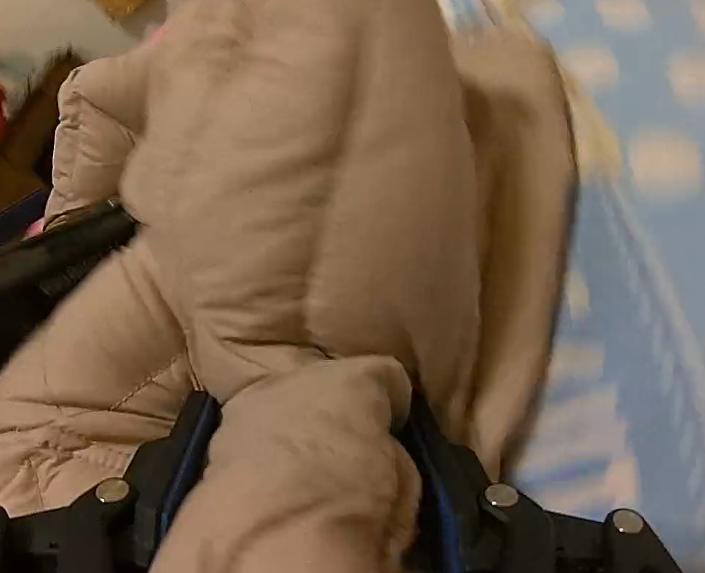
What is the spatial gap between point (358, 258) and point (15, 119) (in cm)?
201.4

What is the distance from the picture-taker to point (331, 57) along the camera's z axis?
0.09 metres

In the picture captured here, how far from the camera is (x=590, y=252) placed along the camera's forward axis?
0.431ft

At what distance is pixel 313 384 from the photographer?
0.08m

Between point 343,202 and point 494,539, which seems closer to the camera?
point 494,539

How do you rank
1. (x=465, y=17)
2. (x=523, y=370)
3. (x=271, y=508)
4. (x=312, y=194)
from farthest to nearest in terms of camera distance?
(x=465, y=17) → (x=523, y=370) → (x=312, y=194) → (x=271, y=508)

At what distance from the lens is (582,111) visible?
159 millimetres

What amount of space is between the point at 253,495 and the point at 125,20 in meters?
2.28

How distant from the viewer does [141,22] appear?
5.456ft

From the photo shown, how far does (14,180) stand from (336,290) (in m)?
1.84

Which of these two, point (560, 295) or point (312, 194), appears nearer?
point (312, 194)

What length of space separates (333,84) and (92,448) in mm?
105

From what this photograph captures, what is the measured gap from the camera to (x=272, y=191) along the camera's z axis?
0.289 ft

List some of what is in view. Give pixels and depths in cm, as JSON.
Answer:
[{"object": "jacket", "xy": [301, 157], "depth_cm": 8.7}]

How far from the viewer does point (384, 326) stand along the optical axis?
95mm

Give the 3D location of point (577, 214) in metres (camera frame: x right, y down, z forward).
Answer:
(0.079, -0.025, 0.140)

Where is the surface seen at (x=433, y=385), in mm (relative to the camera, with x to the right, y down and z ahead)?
(20, 24, 106)

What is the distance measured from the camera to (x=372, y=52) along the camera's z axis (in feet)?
0.29
